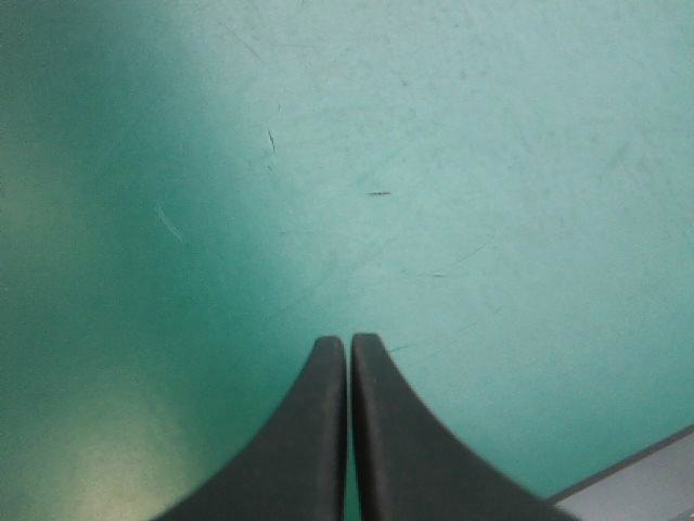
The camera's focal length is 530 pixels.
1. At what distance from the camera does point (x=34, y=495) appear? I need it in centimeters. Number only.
19.6
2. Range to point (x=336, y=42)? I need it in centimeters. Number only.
23.7
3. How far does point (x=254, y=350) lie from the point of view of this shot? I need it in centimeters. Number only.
20.7
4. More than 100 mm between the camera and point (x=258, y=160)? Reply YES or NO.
YES
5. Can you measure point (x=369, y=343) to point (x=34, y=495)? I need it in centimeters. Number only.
16.2
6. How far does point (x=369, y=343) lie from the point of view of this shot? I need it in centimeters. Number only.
11.0
